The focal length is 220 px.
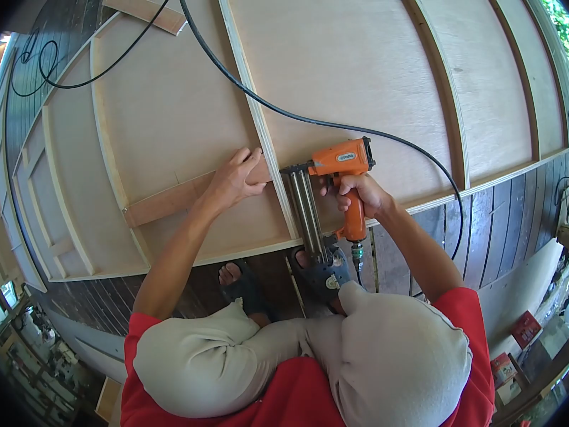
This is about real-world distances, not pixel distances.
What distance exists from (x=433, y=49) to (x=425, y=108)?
163mm

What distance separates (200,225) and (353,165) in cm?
28.4

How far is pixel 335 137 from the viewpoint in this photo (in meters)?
0.419

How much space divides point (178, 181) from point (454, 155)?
65.6cm

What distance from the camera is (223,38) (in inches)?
13.55

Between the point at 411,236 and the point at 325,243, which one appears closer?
the point at 411,236

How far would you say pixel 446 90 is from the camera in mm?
335

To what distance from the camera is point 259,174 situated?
423mm

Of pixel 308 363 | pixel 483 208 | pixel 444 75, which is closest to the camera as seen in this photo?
pixel 308 363

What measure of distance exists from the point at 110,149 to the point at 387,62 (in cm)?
72.4

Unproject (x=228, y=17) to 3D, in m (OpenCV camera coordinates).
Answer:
(-0.122, -0.408, 0.307)

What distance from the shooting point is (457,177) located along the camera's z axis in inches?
15.80

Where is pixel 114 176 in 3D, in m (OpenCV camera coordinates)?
(-0.469, -0.095, 0.459)

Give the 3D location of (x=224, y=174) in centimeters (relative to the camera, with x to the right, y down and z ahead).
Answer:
(-10.5, -6.7, 36.9)

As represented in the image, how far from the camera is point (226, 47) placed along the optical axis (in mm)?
352

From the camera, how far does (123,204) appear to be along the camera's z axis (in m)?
0.481

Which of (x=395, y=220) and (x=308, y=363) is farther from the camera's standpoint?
(x=395, y=220)

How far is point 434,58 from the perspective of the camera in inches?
12.28

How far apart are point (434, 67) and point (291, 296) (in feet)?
2.245

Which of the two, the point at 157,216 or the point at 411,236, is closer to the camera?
the point at 411,236

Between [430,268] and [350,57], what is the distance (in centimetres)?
43.2

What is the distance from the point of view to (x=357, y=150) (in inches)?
14.05

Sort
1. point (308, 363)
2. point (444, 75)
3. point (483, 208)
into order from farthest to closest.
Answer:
point (483, 208) > point (444, 75) > point (308, 363)
